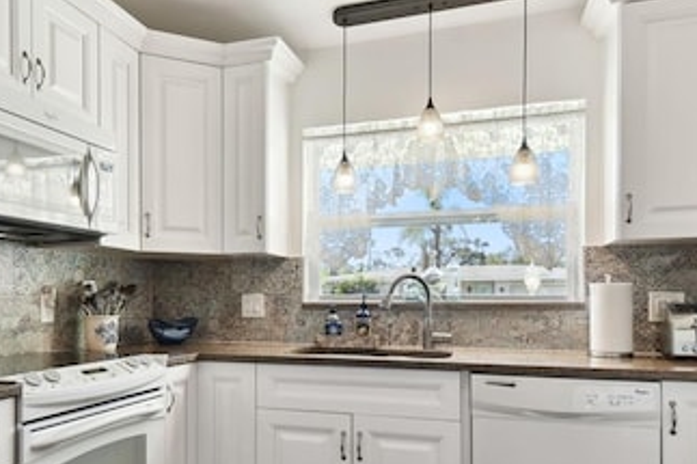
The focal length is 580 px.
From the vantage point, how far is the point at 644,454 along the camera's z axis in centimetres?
211

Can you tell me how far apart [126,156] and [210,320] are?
3.51 ft

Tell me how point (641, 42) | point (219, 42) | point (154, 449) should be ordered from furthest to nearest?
point (219, 42)
point (641, 42)
point (154, 449)

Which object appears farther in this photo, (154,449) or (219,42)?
(219,42)

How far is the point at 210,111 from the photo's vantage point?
2910 mm

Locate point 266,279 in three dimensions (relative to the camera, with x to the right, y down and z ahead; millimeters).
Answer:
(-476, 272, 3189)

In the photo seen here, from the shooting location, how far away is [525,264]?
2.99 meters

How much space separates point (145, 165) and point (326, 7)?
45.6 inches

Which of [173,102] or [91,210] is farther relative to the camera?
[173,102]

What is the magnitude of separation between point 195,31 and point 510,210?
190cm

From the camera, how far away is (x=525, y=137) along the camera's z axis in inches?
119

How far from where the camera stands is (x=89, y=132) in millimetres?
2178

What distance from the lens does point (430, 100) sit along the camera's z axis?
9.67ft

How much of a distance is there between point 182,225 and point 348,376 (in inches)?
43.9

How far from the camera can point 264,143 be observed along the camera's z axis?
9.58 feet

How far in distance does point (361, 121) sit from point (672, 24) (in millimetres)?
1405

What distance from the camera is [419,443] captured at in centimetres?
228

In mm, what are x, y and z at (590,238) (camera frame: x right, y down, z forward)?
(1119, 44, 2898)

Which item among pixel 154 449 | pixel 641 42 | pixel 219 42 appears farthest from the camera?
pixel 219 42

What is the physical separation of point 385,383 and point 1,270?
163 centimetres

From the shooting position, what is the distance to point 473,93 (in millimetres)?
3088

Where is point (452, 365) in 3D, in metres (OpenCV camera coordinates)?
(0.39, 0.52, 2.26)

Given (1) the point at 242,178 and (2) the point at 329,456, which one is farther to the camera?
(1) the point at 242,178
